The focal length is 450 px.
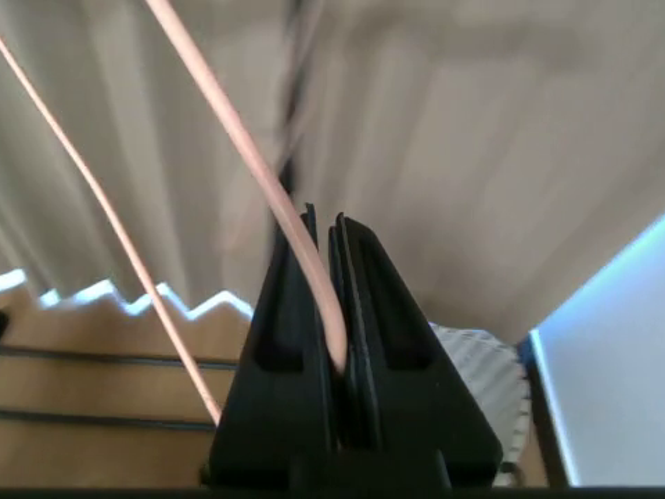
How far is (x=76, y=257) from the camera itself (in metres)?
1.045

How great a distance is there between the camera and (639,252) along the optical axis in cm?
89.3

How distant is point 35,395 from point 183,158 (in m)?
0.699

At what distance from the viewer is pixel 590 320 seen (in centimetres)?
100.5

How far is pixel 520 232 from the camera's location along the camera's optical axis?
1.094 meters

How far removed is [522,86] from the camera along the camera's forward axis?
0.779 meters

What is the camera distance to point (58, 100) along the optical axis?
0.681 meters

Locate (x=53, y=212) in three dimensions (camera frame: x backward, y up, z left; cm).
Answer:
(-91.1, 7.9, 59.4)

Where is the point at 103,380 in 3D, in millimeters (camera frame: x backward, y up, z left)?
(-1056, -321, 560)

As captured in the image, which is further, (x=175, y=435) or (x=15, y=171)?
(x=175, y=435)

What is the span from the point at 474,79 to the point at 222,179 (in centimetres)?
47.9

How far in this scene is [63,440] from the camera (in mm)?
969

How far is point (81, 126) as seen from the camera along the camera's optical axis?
2.356 feet

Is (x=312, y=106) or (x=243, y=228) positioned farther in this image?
(x=243, y=228)

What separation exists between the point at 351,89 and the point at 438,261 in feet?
1.832

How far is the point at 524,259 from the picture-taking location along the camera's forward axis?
3.808 ft

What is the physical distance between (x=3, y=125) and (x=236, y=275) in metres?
0.606

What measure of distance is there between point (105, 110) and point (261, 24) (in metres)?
0.300

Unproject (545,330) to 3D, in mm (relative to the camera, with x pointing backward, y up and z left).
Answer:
(-1173, -203, -530)

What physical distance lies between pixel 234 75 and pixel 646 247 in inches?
31.36
